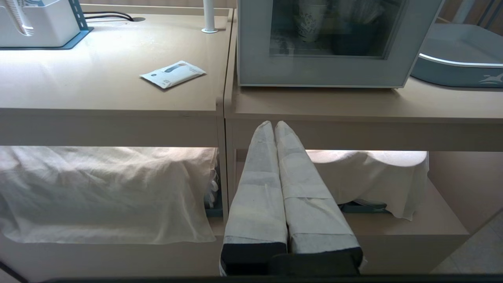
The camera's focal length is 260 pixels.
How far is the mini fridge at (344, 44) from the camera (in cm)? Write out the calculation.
Physical size: about 37.3 cm
Opposite edges: (237, 44), (421, 44)
Size in pixels = 421 - 237 = 184 px
Distance = focal length * physical size / size in pixels = 260 * 37.3 / 184 = 52.7 cm
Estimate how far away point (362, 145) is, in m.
0.584
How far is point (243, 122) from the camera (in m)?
0.531
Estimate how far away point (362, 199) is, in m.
0.894
